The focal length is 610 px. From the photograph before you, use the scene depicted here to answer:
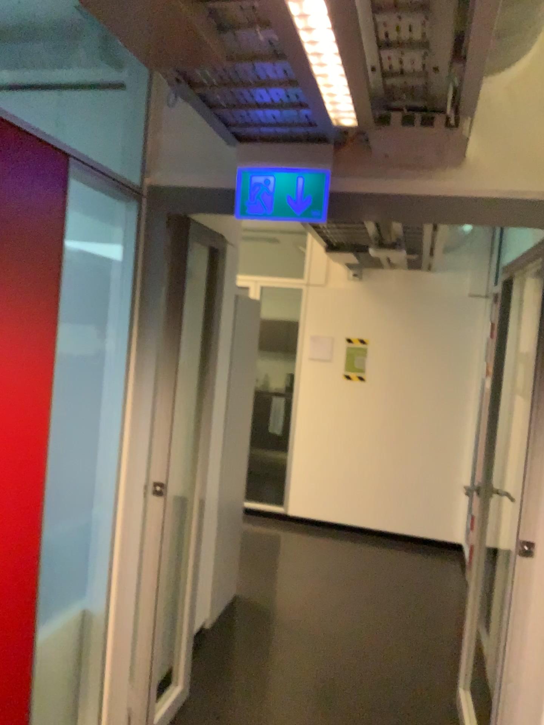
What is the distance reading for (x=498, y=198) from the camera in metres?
1.91

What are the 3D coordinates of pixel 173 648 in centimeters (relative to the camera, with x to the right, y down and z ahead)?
(-43, 128, 265)

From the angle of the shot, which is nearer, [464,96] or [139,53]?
[139,53]

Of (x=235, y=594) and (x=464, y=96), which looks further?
(x=235, y=594)

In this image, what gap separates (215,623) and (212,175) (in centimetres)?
251

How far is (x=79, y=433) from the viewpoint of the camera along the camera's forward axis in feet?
7.09

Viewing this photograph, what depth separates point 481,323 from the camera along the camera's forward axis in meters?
4.78

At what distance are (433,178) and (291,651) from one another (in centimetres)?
250

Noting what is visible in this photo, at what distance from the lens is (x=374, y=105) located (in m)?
1.56

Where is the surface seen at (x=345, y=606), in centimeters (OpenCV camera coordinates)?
(47, 158, 383)

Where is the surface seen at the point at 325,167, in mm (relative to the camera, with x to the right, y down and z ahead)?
(180, -616, 1999)

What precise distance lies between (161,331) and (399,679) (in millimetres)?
2121

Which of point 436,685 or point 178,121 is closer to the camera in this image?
point 178,121

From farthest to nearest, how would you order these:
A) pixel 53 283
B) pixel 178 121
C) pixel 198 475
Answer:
1. pixel 198 475
2. pixel 178 121
3. pixel 53 283

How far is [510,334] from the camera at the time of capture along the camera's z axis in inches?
108

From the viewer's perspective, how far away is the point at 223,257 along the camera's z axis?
123 inches

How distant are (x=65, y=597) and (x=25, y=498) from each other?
64 cm

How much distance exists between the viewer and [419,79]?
56.6 inches

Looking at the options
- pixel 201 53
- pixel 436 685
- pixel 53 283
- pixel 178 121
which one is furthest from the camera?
pixel 436 685

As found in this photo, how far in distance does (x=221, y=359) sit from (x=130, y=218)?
1.16 metres

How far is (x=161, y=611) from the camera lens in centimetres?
254

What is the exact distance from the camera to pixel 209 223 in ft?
9.53

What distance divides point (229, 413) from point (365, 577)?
1724mm
